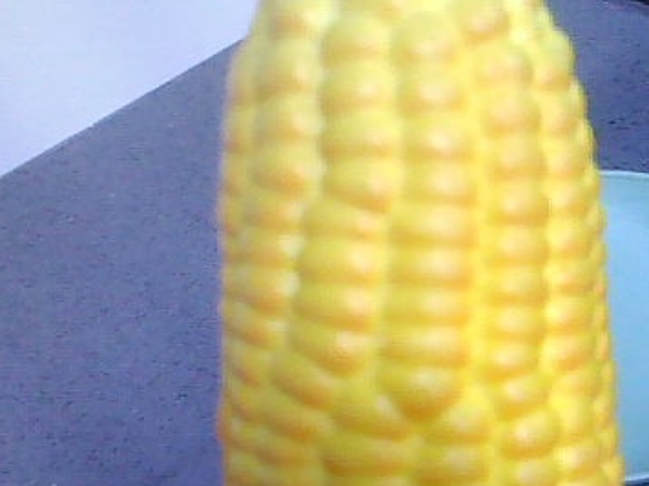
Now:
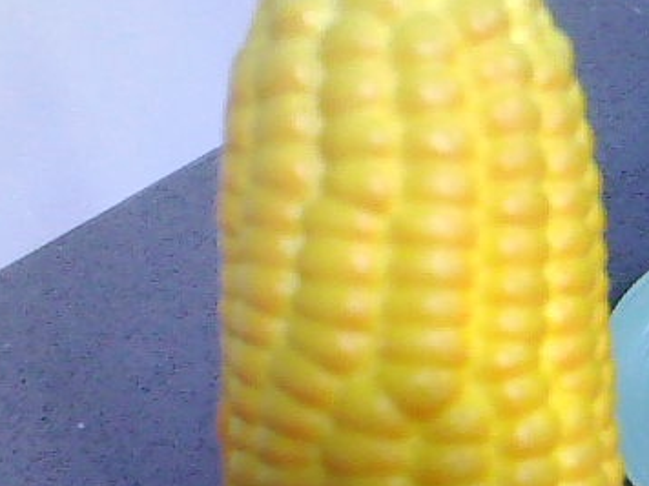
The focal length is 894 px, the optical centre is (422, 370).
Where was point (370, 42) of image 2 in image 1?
moved
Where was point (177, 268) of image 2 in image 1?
[34, 243]
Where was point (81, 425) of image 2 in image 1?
out of view
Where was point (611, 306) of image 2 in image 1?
hidden
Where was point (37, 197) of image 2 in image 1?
out of view
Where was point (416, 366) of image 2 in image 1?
moved
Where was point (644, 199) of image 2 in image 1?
hidden
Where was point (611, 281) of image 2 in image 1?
hidden
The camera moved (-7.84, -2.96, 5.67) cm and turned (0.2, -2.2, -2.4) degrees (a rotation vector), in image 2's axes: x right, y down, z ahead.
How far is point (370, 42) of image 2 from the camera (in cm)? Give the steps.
In image 1: it moved, so can't triangulate
Depth by eye: about 8.6 cm
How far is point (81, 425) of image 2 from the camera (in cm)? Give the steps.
In image 1: out of view, so can't triangulate
Depth by eye: about 47.0 cm
